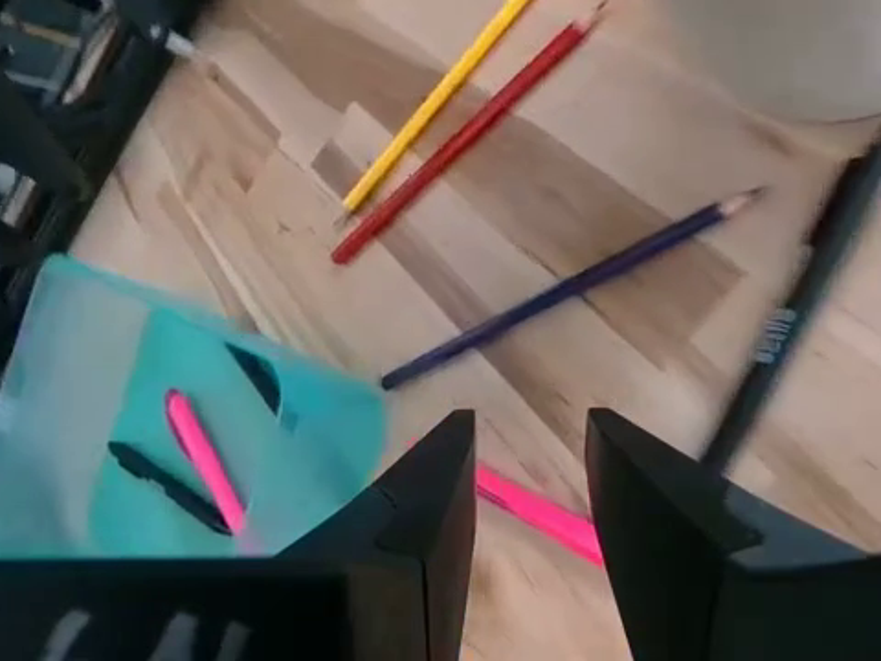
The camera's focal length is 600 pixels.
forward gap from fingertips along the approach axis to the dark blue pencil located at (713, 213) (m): 0.113
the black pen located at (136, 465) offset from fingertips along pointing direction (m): 0.220
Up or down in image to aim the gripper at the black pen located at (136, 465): down
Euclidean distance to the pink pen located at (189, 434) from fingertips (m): 0.296
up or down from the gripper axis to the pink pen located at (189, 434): down
